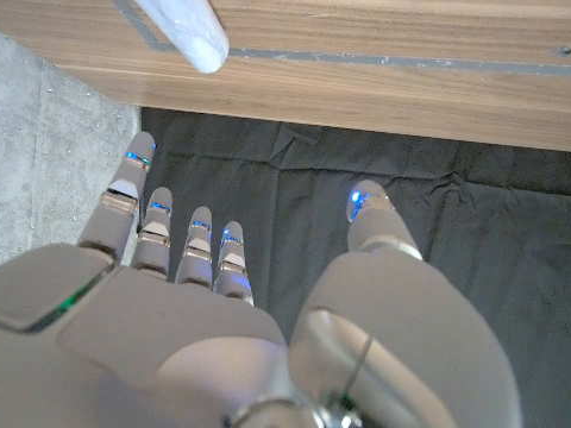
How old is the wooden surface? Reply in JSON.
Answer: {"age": null, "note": "can't tell from the photo"}
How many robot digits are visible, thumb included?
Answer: There are five robot digits visible.
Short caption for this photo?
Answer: Robot hand over dark cloth
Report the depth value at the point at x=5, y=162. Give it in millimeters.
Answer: 333
